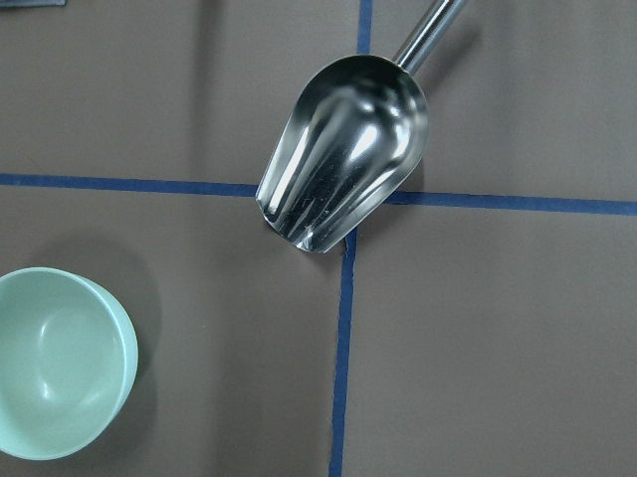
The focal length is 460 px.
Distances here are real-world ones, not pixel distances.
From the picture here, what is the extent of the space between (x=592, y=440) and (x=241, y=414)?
0.259 m

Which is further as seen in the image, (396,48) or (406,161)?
(396,48)

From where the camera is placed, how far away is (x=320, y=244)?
1.130ft

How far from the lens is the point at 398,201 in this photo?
1.161ft

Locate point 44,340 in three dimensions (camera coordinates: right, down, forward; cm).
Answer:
(-23.0, 8.7, 38.4)

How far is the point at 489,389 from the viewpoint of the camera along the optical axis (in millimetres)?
339

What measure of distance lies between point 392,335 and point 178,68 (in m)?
0.278

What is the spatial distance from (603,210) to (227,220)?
0.931 feet

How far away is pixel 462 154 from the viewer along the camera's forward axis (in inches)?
13.77

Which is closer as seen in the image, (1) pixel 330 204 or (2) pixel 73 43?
(1) pixel 330 204

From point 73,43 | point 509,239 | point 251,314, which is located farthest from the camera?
point 73,43

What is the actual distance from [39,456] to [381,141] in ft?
1.110

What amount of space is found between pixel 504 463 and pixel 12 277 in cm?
38.6

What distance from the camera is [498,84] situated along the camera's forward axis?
34.9 centimetres

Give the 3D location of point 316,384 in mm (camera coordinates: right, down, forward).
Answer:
(-3, 114, 355)

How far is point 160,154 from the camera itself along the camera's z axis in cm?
38.1

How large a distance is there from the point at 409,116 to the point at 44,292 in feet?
1.023

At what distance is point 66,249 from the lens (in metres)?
0.390

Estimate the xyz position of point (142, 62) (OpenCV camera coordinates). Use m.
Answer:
(-0.149, -0.147, 0.387)

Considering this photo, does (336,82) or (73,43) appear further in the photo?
(73,43)

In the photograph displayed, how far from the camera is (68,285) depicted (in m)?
0.359

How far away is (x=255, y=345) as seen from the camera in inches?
14.30

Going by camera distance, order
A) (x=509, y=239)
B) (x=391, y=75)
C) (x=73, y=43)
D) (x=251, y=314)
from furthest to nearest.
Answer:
(x=73, y=43) → (x=251, y=314) → (x=509, y=239) → (x=391, y=75)
